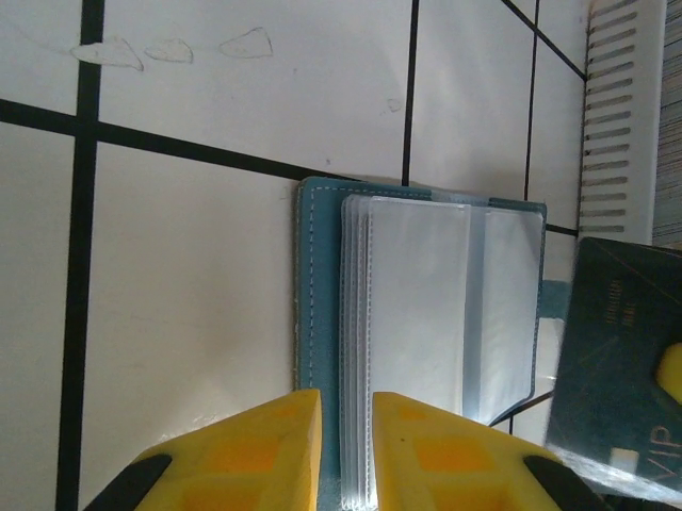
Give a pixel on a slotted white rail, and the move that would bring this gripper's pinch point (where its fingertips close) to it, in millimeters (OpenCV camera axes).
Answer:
(612,116), offset (164, -120, 159)

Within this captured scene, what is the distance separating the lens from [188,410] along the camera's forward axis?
0.099m

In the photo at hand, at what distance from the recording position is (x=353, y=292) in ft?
0.391

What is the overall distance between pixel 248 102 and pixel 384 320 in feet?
0.234

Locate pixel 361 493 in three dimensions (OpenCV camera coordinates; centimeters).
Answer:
(0.7, 6.9, 12.3)

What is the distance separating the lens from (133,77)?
0.088 metres

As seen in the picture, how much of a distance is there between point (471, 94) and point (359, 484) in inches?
6.07

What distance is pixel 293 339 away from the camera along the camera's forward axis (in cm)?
11.9

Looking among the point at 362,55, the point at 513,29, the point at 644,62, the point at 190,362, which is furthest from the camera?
the point at 644,62

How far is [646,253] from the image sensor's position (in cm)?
14.5

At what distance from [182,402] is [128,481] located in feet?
0.137

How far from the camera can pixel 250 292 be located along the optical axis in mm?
109

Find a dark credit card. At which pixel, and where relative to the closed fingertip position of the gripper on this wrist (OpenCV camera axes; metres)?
[619, 394], offset (0.096, 0.013, 0.051)

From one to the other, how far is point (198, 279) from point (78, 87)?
0.150 ft

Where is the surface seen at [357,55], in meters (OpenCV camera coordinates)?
(0.006, -0.063, 0.131)

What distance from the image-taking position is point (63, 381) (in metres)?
0.082

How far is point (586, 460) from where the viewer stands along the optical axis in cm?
14.7

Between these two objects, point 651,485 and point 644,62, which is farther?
point 644,62

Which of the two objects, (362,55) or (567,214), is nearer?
(362,55)
